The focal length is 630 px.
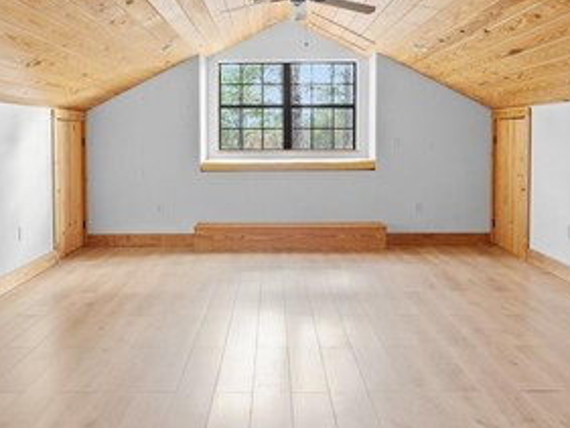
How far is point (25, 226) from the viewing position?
557 cm

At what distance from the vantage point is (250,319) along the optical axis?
434cm

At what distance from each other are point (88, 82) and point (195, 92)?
1.69m

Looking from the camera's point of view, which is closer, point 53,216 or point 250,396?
point 250,396

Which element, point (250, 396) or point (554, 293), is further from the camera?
point (554, 293)

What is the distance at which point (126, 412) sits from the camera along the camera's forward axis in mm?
2887

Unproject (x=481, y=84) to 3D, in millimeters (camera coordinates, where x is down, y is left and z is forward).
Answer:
(-1278, -1922, 6172)

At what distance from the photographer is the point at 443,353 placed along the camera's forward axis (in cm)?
367

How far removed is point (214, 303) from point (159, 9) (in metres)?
2.16

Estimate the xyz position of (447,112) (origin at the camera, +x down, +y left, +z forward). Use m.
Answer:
(-1.16, -1.84, 7.19)

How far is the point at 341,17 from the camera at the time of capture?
5.96m

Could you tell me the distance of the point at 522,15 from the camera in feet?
12.1

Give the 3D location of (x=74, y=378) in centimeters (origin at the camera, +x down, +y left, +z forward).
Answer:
(84, 109, 329)

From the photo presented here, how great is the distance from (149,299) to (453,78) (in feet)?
12.5

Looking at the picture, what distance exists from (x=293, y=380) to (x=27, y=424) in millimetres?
1255

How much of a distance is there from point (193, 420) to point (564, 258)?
4.00 metres

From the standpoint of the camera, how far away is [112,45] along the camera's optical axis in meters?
4.73

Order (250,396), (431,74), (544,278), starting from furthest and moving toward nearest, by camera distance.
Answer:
(431,74) > (544,278) > (250,396)

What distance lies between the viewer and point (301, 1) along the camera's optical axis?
413cm

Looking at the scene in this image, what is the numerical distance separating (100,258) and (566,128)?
4.61m

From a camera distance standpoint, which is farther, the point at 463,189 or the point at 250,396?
the point at 463,189

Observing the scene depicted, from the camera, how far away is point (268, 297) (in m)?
4.93

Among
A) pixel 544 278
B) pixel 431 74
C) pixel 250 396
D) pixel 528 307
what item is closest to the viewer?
pixel 250 396
